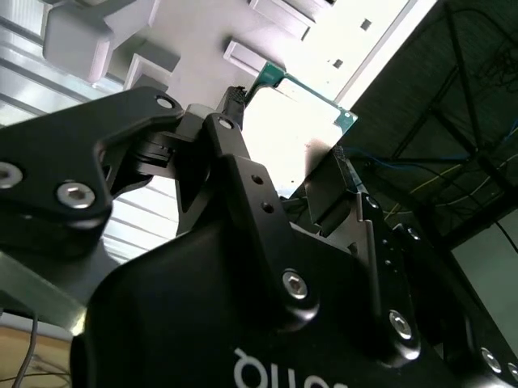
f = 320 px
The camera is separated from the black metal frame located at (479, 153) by 922 mm.
